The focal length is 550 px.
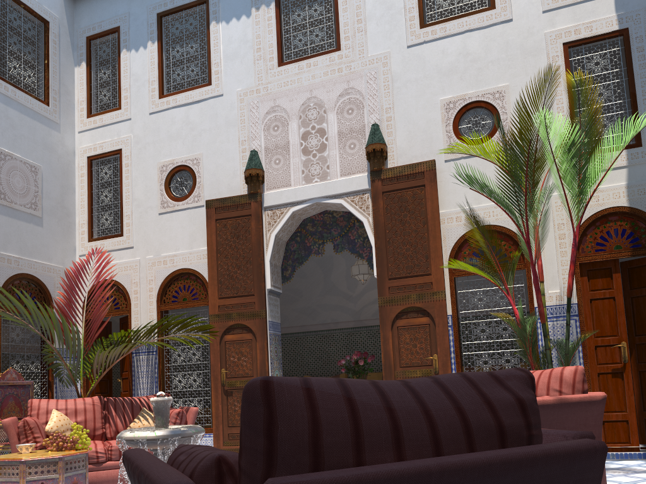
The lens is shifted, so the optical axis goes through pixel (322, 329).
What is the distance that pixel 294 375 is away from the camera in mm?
7557

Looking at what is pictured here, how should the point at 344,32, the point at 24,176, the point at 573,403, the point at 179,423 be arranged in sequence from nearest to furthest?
the point at 573,403
the point at 179,423
the point at 344,32
the point at 24,176

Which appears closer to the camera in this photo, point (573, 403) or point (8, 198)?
point (573, 403)

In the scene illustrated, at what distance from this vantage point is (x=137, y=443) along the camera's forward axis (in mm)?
2505

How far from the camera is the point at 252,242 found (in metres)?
5.25

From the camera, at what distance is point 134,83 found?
598cm

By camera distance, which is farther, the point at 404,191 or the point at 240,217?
the point at 240,217

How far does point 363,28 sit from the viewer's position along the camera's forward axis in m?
5.10

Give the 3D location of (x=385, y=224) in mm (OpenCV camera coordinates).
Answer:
(542, -918, 4818)

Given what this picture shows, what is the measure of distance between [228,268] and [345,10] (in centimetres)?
265

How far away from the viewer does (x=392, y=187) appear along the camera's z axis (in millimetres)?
4816

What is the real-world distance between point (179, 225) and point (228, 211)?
626mm

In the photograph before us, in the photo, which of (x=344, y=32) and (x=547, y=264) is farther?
(x=344, y=32)

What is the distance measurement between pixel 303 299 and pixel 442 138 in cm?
335

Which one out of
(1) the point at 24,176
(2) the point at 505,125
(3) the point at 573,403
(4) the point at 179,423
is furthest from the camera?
(1) the point at 24,176

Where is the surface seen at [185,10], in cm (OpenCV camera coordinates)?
(-145, -337, 584)

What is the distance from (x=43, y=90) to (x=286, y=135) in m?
2.76

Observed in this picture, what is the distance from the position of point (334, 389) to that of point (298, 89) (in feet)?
16.6

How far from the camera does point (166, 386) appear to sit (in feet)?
18.4

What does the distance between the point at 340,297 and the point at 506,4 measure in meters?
3.84

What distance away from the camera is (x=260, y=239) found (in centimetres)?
522

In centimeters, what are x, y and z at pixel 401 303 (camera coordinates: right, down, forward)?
(67, -22, 471)

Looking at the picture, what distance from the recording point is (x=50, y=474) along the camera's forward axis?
3.37 metres
